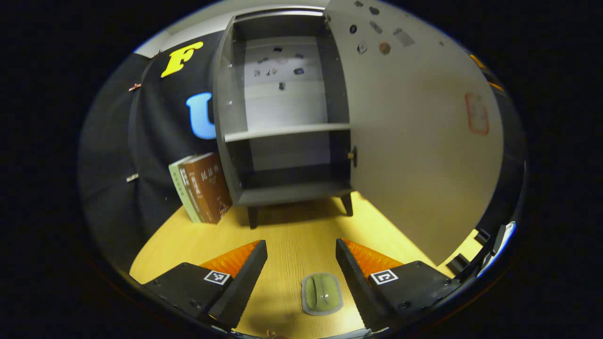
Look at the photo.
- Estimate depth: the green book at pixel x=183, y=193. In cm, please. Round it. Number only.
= 42
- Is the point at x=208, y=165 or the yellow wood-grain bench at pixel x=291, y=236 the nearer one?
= yellow wood-grain bench at pixel x=291, y=236
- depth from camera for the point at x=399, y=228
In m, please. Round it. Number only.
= 0.21
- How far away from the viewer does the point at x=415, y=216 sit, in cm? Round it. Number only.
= 18
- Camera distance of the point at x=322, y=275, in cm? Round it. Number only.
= 25
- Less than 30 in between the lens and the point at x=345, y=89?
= yes
